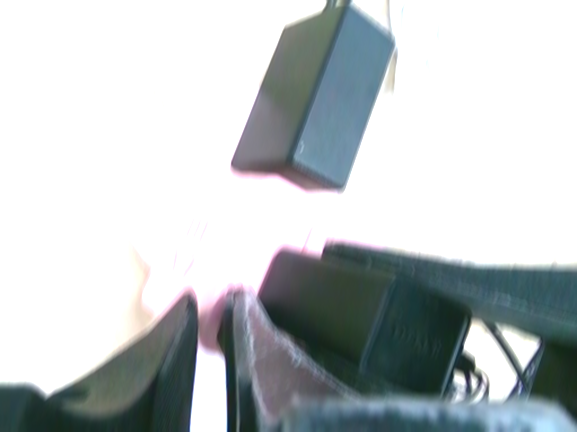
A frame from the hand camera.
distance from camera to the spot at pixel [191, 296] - 131 millimetres
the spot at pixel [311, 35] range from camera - 190 millimetres
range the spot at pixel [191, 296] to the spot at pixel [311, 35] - 115 millimetres
